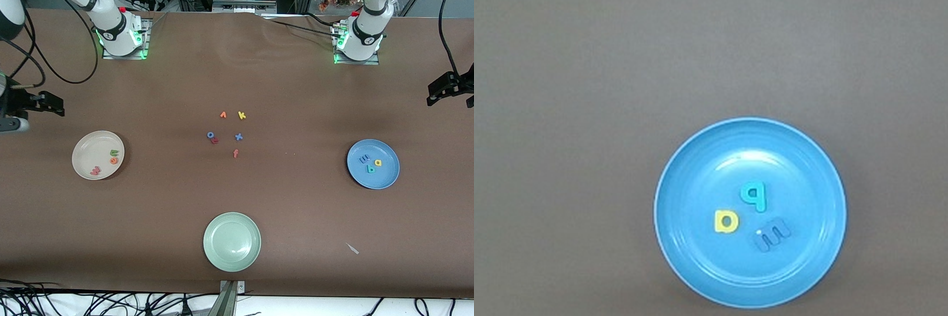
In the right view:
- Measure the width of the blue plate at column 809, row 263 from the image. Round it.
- 20 centimetres
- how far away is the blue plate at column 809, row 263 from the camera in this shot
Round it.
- 59 centimetres
